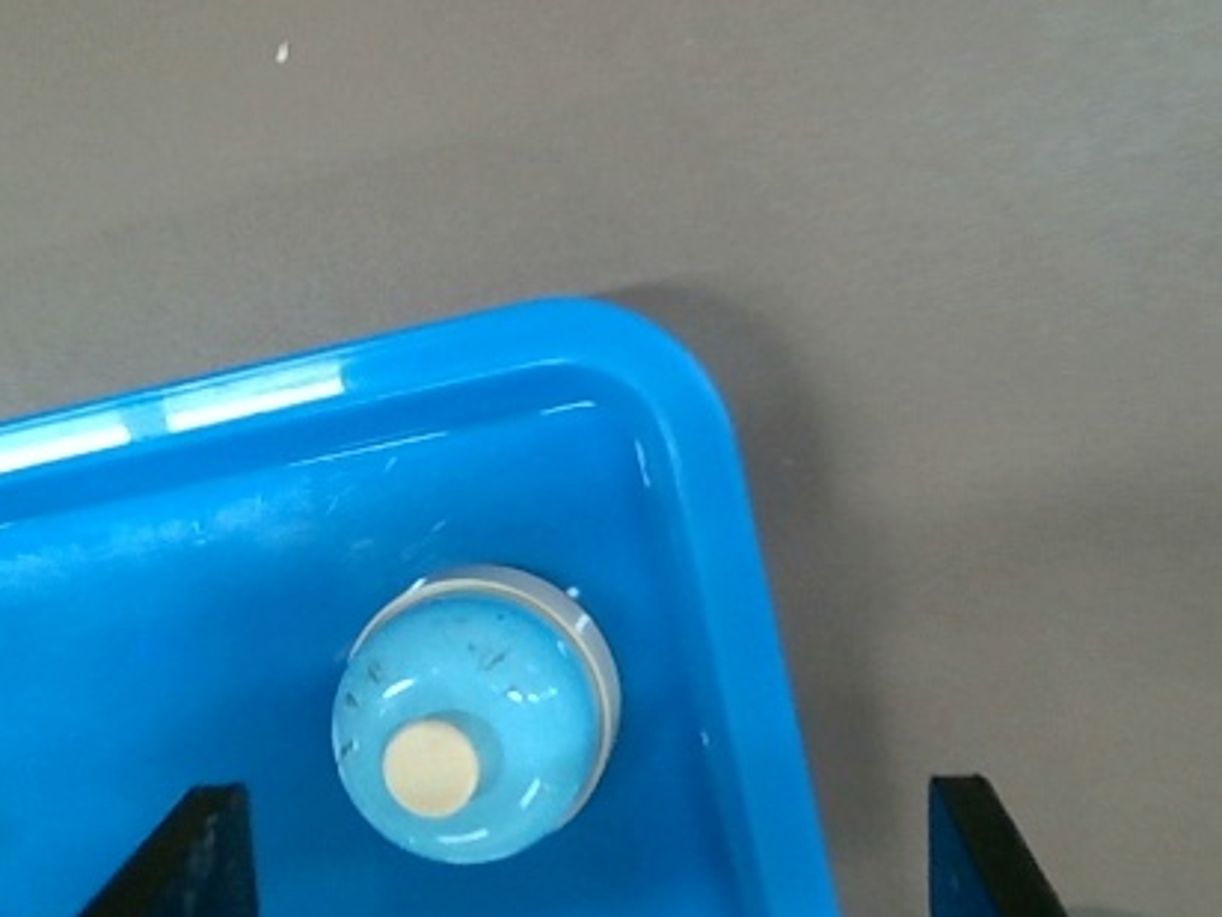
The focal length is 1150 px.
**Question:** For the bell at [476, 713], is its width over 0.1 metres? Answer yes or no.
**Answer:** No

